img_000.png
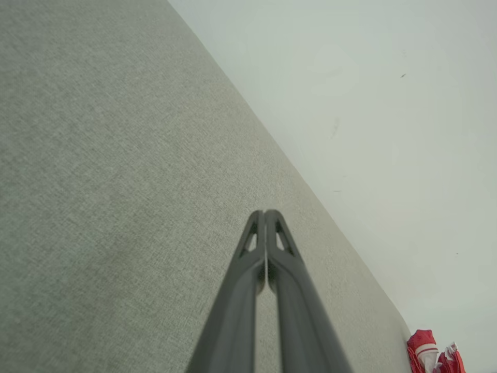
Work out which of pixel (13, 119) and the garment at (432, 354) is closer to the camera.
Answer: pixel (13, 119)
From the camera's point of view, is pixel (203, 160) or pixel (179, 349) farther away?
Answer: pixel (203, 160)
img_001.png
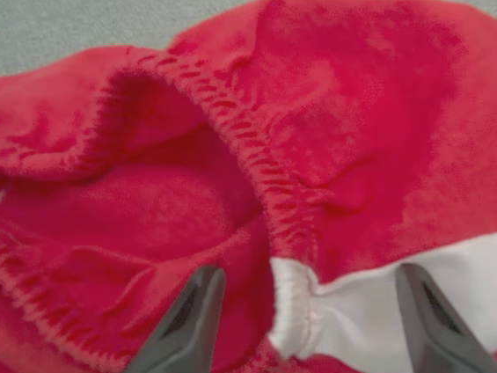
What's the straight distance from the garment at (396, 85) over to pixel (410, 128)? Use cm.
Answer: 1.3
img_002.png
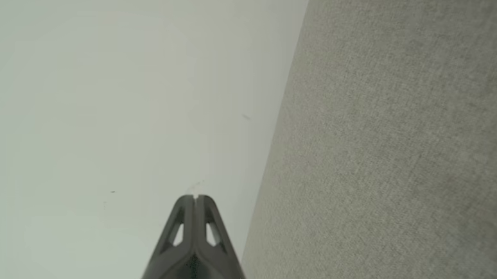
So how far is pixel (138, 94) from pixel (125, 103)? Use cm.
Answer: 2.8
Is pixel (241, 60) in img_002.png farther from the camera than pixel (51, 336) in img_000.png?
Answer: Yes.
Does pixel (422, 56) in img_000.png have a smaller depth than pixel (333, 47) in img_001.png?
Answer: No.
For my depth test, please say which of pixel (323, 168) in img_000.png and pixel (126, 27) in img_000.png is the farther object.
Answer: pixel (323, 168) in img_000.png
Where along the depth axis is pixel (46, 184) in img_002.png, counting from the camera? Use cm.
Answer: 55.7
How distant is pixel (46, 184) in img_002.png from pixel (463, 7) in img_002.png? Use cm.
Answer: 64.4
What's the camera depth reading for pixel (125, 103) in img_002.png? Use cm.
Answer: 55.4
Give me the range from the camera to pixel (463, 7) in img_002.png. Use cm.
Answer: 16.4
